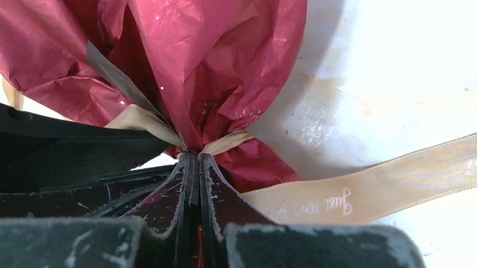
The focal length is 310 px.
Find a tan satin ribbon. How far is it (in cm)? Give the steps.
Location: (463, 165)
Endpoints: (377, 166), (390, 214)
Span in pixels = sqrt((390 - 377)^2 + (214 - 166)^2) = 50 px
True span: about 2.7 cm
Depth = focal length * true span / span in pixels = 310 * 2.7 / 50 = 16.7 cm
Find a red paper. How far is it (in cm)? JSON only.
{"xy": [205, 35], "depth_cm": 11.8}
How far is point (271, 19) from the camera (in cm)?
14.7
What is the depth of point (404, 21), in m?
0.168
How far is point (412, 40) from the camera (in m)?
0.166
